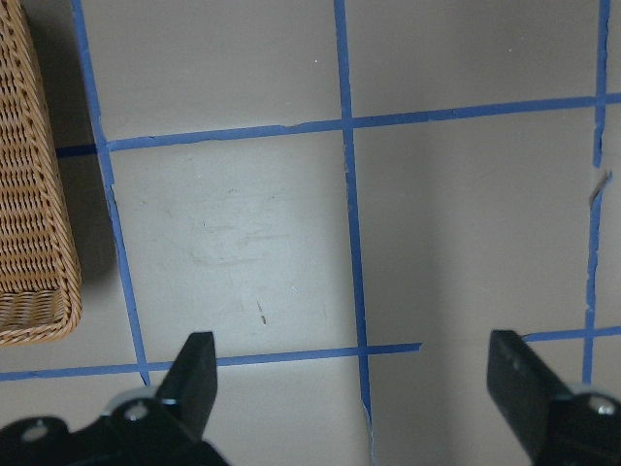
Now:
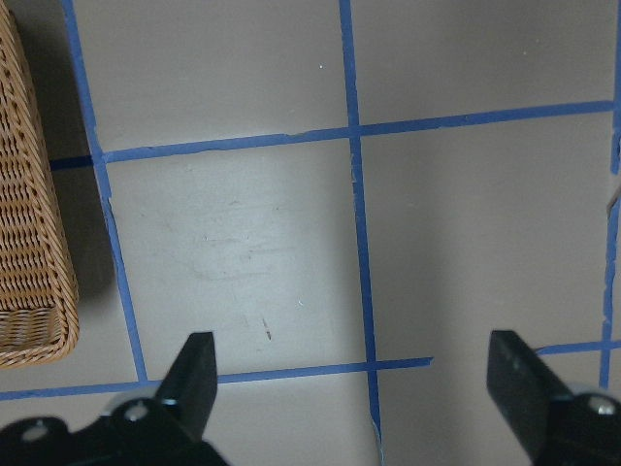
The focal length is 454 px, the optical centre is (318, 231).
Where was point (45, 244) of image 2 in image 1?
[50, 226]
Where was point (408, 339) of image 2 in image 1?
[397, 325]
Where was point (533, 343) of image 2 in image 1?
[521, 330]
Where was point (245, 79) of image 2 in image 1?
[243, 72]
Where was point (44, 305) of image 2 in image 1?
[47, 287]
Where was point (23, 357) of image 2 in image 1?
[27, 335]
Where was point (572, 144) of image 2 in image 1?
[556, 137]
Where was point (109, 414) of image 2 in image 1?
on the gripper
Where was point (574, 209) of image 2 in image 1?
[558, 200]
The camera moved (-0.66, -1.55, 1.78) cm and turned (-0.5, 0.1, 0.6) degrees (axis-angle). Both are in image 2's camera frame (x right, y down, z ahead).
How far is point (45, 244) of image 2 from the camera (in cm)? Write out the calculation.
Same point in image 1: (50, 226)
Lens distortion: small
With the camera's turn undone = (50, 226) rotated by (0.5, -0.1, -0.6) degrees = (49, 225)
Disparity in y = 225 - 244 = -19 px
Pixels from centre = 225 - 231 = -6 px
Depth = (focal length · move down - pixels from centre · move ahead) / disparity = (454 · (-1.55) - (-6) · 1.78) / (-19) = (-703.7 - (-10.68)) / (-19) = -693.02 / (-19) = 36.5 cm
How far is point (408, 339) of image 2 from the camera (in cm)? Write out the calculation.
Same point in image 1: (397, 325)
Lens distortion: small
With the camera's turn undone = (397, 325) rotated by (0.5, -0.1, -0.6) degrees = (397, 320)
Disparity in y = 320 - 339 = -19 px
Pixels from centre = 320 - 231 = 89 px
Depth = (focal length · move down - pixels from centre · move ahead) / disparity = (454 · (-1.55) - 89 · 1.78) / (-19) = (-703.7 - 158.42) / (-19) = -862.12 / (-19) = 45.4 cm
